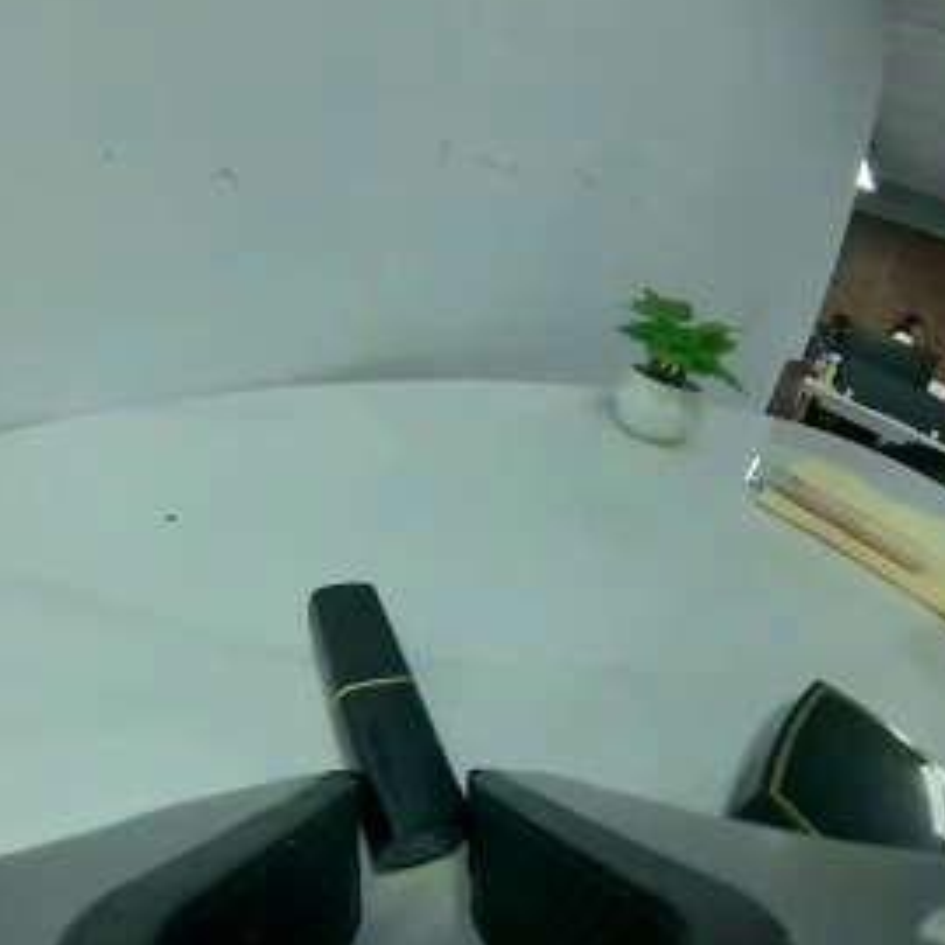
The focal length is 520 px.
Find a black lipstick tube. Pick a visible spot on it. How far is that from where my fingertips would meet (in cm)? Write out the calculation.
Where the fingertips would meet: pixel (457, 766), depth ≈ 11.0 cm
Black lipstick tube: pixel (376, 698), depth ≈ 12.7 cm
Ahead = object depth - fingertip depth = 12.7 - 11.0 = 1.7 cm
Right of the fingertips ≈ -1.9 cm
Down from the fingertips ≈ -1.0 cm
Distance = √(ahead² + right² + down²) = √(1.7² + (-1.9)² + (-1.0)²) = 2.7 cm
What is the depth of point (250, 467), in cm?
23.8
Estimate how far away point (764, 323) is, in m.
1.029
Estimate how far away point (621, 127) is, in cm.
42.0
